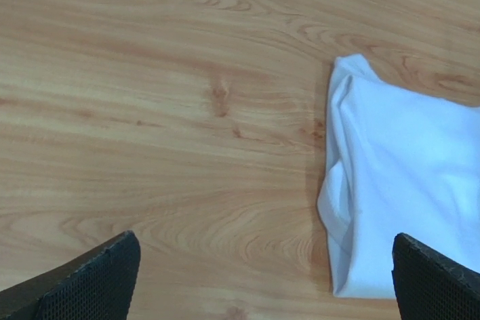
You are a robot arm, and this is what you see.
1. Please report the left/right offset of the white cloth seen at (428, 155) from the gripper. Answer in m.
0.14 to the right
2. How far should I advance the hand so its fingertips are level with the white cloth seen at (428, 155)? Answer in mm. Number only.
192
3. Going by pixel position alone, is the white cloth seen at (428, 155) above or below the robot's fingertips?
above
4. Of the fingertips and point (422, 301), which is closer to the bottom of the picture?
point (422, 301)
